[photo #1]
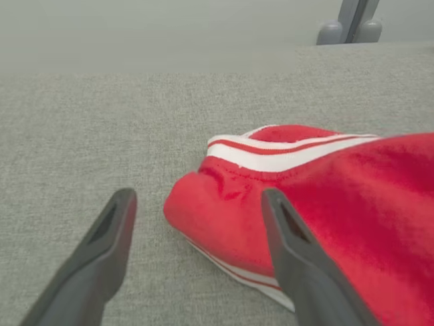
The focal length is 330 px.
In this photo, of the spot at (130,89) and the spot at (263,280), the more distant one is the spot at (130,89).
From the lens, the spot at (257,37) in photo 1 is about 0.563 meters away.
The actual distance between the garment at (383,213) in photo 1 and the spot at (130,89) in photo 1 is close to 0.197 meters.
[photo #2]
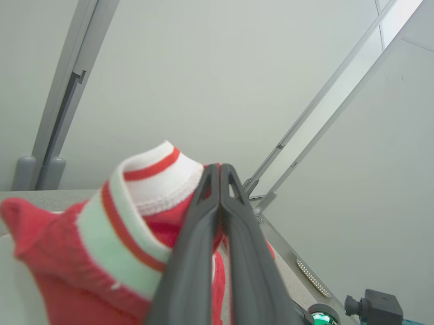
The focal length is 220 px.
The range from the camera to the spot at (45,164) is 0.603 meters.
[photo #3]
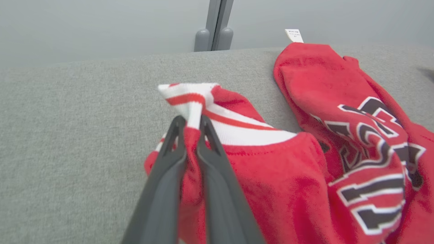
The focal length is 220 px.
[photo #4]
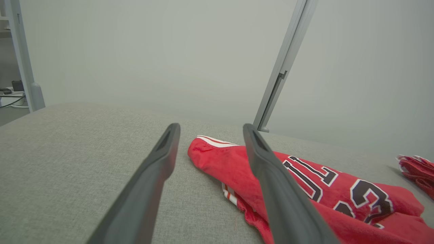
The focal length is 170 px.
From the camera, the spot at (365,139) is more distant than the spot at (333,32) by 0.201 meters.
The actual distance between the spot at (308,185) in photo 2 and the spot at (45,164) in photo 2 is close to 1.222 meters.
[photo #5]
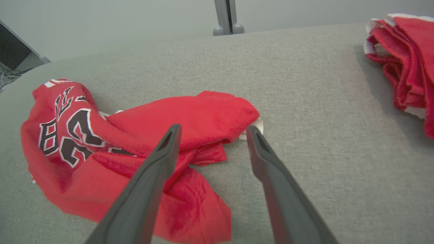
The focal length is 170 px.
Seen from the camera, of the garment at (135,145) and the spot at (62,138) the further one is the spot at (62,138).
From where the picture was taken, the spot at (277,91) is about 0.206 meters away.
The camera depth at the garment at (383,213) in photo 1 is 0.123 meters.
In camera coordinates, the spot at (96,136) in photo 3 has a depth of 0.206 meters.
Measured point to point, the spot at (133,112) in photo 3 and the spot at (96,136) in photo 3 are 0.045 meters apart.
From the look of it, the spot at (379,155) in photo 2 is 1.077 meters from the camera.
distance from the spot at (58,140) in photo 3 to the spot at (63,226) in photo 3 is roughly 0.082 meters
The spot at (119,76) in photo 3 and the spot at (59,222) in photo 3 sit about 0.177 meters from each other.
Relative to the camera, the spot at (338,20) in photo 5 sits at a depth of 0.491 meters.
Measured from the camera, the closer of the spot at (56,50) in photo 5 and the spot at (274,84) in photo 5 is the spot at (274,84) in photo 5.
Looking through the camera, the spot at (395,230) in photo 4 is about 0.166 meters away.
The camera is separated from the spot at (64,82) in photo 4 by 0.666 meters.
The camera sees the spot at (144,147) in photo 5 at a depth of 0.144 meters.
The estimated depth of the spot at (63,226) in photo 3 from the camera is 0.157 meters.
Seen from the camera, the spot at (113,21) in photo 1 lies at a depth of 0.522 meters.
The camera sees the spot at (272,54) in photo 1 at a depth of 0.293 meters.
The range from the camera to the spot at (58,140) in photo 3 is 0.198 meters.
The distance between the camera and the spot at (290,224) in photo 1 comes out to 0.089 meters.
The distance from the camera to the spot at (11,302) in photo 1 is 0.139 meters.
